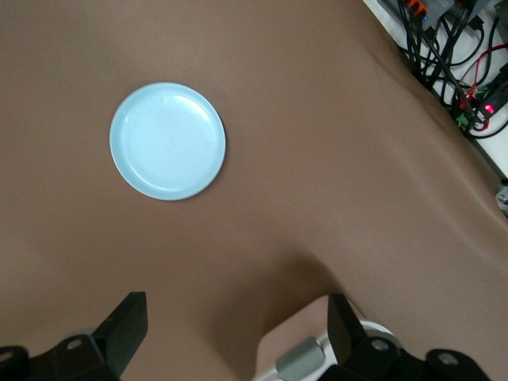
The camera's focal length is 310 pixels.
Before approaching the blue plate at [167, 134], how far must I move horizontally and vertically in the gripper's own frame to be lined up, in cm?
Move 13.7 cm to the left and 12.9 cm up.
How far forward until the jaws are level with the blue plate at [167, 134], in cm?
35.1 cm ahead.
